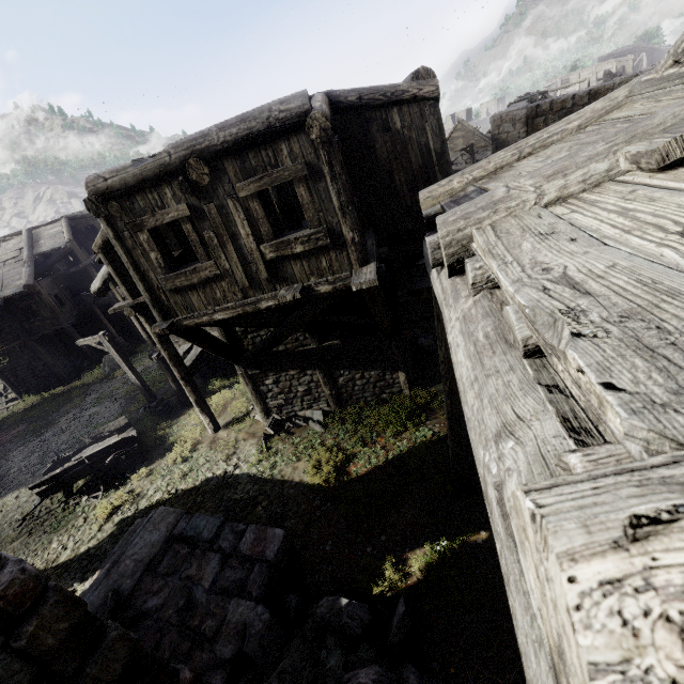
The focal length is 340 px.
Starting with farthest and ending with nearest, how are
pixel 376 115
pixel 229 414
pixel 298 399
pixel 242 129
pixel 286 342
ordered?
pixel 229 414, pixel 298 399, pixel 286 342, pixel 376 115, pixel 242 129

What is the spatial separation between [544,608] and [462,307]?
1.69 m

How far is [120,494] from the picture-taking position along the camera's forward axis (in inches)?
429

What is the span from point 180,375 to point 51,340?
2016 centimetres

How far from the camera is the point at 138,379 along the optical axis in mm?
14250

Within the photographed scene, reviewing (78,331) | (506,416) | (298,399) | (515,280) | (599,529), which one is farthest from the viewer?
(78,331)

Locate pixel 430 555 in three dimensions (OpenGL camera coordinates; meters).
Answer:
(1.55, -3.76, -6.02)

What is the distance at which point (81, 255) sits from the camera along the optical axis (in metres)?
23.8

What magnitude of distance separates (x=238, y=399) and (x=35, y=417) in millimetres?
14823

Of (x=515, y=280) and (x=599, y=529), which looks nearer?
(x=599, y=529)

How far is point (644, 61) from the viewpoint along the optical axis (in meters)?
59.7

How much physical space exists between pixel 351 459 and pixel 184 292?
576 centimetres

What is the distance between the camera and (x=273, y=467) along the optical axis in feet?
32.1

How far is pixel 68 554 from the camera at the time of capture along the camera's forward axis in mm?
9484

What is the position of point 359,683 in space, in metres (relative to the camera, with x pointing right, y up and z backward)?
(0.22, -4.35, -4.36)

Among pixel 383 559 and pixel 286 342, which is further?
pixel 286 342

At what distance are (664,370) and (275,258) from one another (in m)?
6.61

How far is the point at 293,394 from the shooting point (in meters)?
11.3

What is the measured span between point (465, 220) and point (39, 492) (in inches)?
576

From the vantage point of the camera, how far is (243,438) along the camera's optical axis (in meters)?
11.7

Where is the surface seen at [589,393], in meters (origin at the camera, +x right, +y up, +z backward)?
(0.60, -0.13, -0.83)

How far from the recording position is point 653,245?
1243 millimetres

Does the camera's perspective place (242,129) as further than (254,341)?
No
